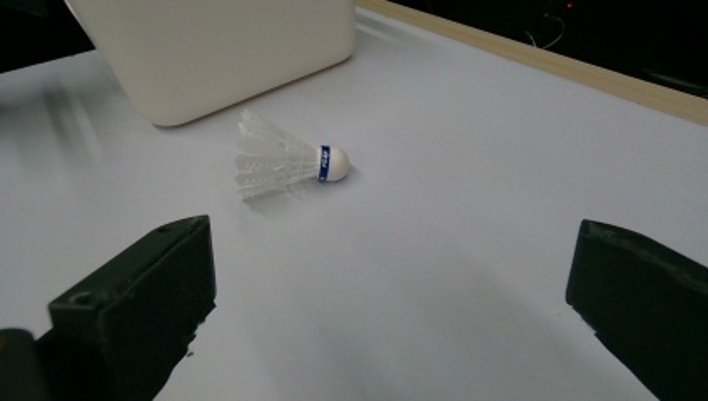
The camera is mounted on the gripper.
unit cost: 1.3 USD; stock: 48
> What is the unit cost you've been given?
The unit cost is 1.3 USD.
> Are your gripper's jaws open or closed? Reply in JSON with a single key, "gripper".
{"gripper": "open"}
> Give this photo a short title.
Shuttlecock on a white table
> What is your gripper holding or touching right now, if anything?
My gripper isn't holding or touching anything.
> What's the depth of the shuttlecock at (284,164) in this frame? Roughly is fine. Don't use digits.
twenty-five centimetres
